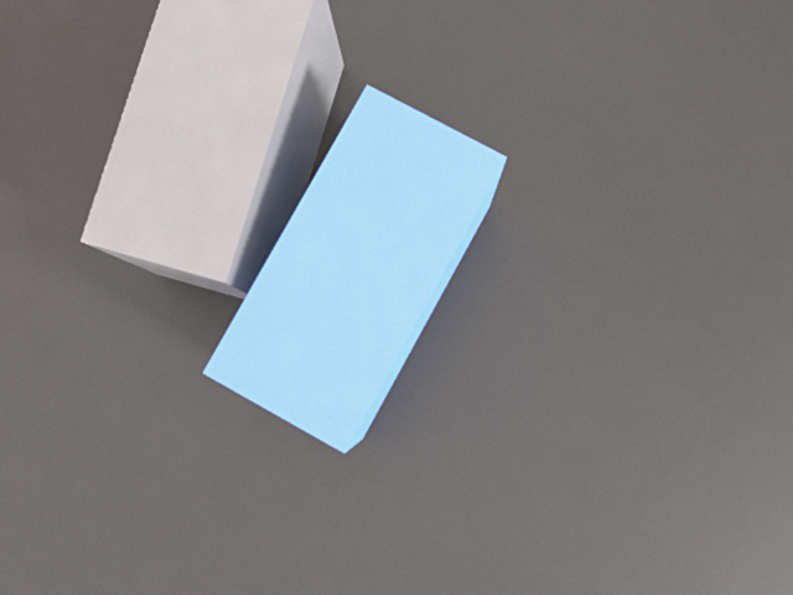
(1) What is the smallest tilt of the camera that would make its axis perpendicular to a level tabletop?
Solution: About 7 degrees
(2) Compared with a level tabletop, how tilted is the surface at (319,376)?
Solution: About 0 degrees
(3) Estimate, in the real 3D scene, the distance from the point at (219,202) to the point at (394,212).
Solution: About 0.054 metres
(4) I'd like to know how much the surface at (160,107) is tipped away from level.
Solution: About 0 degrees
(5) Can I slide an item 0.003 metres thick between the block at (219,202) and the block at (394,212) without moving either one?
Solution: Yes
